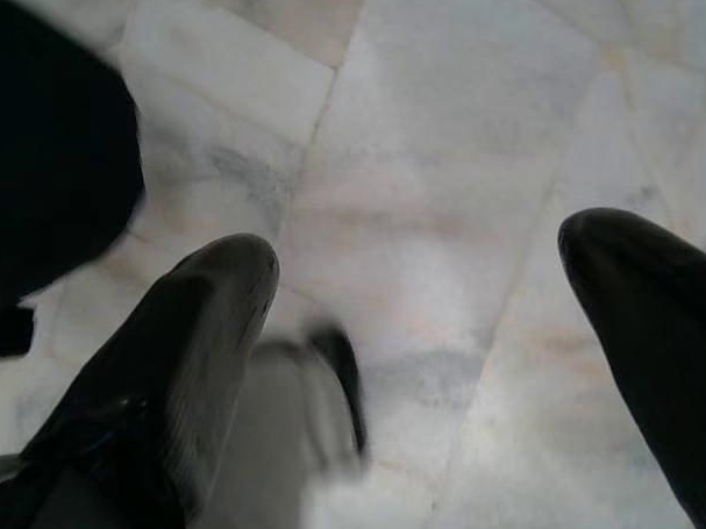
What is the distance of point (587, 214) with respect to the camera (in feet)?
0.325

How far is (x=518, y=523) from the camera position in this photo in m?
0.661

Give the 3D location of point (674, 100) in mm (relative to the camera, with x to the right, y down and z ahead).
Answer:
(421, -215, 616)

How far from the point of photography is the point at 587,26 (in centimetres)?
61.6

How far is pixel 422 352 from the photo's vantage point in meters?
0.645

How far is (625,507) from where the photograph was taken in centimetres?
65.4

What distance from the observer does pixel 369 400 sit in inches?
25.64

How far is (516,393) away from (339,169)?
0.392 m

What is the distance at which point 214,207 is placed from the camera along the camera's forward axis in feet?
2.121

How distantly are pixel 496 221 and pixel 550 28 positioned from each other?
264 millimetres

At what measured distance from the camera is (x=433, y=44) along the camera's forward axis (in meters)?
0.626

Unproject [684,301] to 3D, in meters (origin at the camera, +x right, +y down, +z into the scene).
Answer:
(0.047, 0.005, 0.067)

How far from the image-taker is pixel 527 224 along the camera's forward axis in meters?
0.630

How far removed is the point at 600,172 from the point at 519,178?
0.107m

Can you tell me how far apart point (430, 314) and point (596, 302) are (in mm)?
557

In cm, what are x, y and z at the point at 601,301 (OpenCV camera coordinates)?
(4.6, 0.7, 8.8)

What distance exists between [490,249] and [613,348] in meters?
0.566

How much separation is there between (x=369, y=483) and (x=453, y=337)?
0.772 ft
